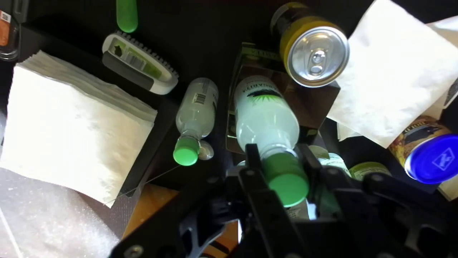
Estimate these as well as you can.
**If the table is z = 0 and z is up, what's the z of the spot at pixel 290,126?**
21.3cm.

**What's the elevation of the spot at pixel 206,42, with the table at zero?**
0.0cm.

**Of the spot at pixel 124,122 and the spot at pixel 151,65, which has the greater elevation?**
The spot at pixel 124,122.

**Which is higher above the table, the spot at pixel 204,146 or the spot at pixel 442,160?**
The spot at pixel 442,160.

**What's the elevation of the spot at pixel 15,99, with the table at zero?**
8.6cm.

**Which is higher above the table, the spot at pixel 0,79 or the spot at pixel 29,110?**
The spot at pixel 29,110.

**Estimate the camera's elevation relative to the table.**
37.8cm.

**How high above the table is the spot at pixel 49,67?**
6.2cm.

